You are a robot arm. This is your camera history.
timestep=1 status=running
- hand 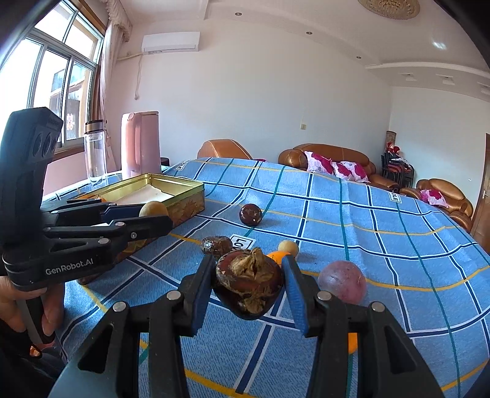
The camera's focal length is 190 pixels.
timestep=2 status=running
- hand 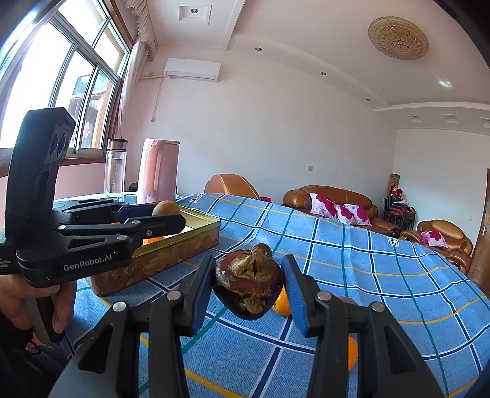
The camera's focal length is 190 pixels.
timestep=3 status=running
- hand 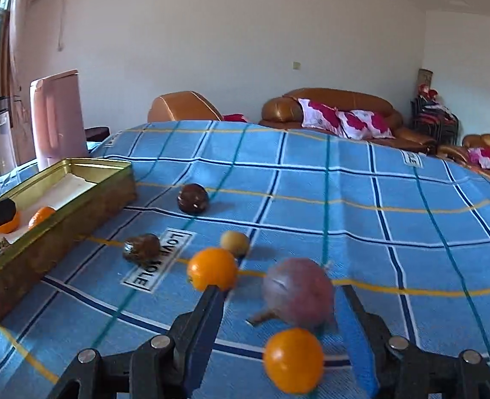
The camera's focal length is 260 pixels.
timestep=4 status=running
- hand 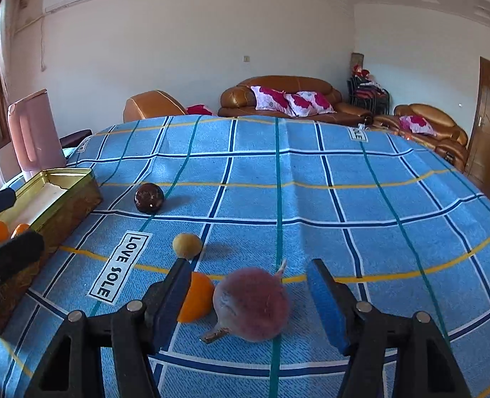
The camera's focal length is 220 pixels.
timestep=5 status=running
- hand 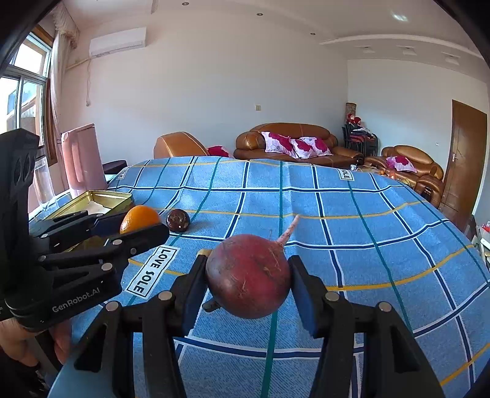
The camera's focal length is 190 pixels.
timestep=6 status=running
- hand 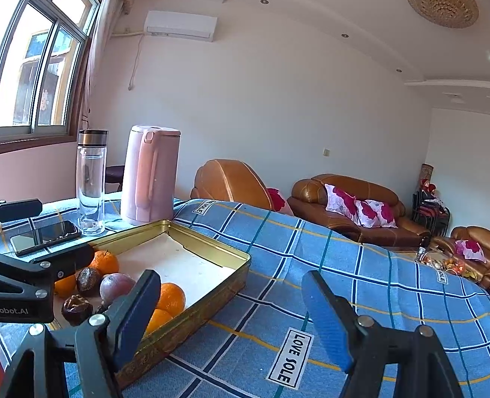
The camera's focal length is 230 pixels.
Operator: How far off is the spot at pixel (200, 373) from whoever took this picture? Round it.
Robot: 18 cm
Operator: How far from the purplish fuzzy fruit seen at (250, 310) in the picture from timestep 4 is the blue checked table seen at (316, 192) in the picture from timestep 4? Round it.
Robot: 21 cm
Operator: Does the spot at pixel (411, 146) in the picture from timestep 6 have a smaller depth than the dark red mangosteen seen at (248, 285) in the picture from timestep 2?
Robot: no
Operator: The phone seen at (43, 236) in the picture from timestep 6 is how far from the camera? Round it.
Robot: 32 cm
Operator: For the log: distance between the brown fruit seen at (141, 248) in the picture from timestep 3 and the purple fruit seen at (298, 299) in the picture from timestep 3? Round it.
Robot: 15 cm
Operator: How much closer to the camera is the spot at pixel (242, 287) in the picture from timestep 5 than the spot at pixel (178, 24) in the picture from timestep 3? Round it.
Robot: 199 cm
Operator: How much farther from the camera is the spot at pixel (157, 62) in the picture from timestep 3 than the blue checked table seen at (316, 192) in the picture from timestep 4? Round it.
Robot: 190 cm
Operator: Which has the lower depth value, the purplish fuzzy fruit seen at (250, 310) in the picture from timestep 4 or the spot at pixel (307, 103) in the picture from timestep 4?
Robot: the purplish fuzzy fruit seen at (250, 310) in the picture from timestep 4
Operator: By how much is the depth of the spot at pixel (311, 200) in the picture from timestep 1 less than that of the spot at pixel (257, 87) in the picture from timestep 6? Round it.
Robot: 207 cm
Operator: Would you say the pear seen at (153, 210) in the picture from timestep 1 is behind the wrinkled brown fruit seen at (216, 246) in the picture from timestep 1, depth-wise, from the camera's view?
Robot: no
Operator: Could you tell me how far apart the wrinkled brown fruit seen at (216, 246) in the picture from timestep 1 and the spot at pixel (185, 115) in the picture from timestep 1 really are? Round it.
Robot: 252 cm
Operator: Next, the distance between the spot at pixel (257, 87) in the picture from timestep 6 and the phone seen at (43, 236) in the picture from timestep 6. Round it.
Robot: 262 cm
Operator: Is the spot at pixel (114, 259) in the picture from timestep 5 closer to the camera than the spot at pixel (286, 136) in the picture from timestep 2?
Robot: yes
